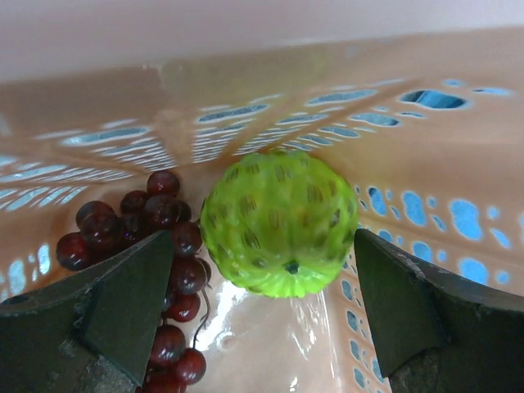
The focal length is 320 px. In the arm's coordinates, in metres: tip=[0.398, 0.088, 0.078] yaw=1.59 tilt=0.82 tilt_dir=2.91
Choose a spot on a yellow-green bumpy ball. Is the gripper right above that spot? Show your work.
Yellow-green bumpy ball: pixel (279, 220)
Going straight down, the gripper lands at: (261, 237)
Error right in the picture ≈ 0.001 m
Error up in the picture ≈ 0.012 m
Picture right, in the arm's axes = (cos(yaw), sin(yaw)) = (cos(1.59), sin(1.59)) = (-0.019, 1.000)
Picture up, in the arm's axes = (-sin(yaw), cos(yaw)) = (-1.000, -0.019)
Move = error right × picture right + error up × picture up = 0.001 × (-0.019, 1.000) + 0.012 × (-1.000, -0.019) = (-0.012, 0.001) m
Goal = tip + move = (0.398, 0.088) + (-0.012, 0.001) = (0.386, 0.089) m
Distance to move = √((-0.012)² + 0.001²) = 0.012 m
Lined up (within 0.02 m)? 0.012 < 0.02, so yes
